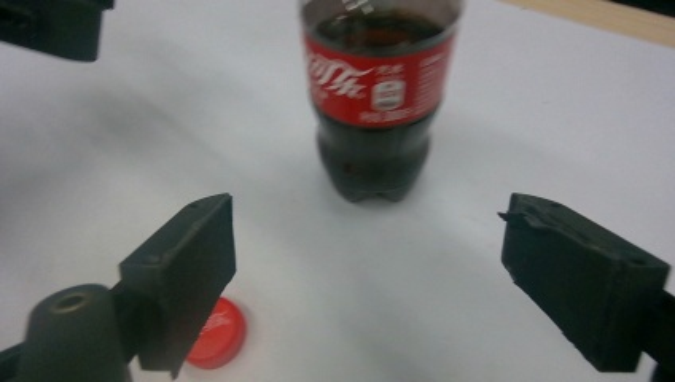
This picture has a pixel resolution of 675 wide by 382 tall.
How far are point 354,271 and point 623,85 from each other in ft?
0.770

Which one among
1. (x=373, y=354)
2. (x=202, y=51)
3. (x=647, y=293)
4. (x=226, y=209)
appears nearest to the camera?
(x=647, y=293)

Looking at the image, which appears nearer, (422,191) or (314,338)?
(314,338)

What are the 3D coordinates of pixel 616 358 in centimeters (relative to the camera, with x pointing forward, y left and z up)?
(6.5, -5.3, -3.2)

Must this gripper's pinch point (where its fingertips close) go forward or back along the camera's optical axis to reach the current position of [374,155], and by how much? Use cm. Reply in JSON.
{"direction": "forward", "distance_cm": 4.4}

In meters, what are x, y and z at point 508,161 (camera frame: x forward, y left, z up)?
(0.209, -0.104, 0.017)

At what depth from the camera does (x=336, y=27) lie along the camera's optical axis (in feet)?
0.400

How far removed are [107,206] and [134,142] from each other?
0.053 metres

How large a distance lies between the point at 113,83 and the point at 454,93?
0.881ft

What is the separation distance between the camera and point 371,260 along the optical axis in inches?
6.98

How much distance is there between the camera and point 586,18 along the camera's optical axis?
1.072ft

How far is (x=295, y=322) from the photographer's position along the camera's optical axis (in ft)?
0.529

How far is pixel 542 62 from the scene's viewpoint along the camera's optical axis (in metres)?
0.263

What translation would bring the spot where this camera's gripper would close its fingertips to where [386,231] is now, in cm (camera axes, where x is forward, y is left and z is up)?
(7.4, -1.8, -1.6)

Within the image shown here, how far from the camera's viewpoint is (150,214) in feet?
0.667

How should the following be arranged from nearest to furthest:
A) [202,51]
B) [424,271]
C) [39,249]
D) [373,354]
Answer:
[373,354]
[424,271]
[39,249]
[202,51]

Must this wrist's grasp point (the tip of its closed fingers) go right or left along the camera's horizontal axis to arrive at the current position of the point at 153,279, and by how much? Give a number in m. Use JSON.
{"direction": "left", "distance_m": 0.042}

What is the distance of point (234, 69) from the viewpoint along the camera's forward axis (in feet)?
0.927

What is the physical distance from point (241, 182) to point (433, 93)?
0.419 feet

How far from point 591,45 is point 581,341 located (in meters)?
0.290

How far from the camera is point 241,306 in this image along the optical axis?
6.59 inches

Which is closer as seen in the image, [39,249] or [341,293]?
[341,293]

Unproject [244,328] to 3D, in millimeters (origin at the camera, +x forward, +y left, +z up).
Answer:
(159, 43, -64)

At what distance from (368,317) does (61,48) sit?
168 mm

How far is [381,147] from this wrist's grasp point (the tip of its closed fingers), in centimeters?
4.8

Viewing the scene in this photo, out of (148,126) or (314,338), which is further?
(148,126)

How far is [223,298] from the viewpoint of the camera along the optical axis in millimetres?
160
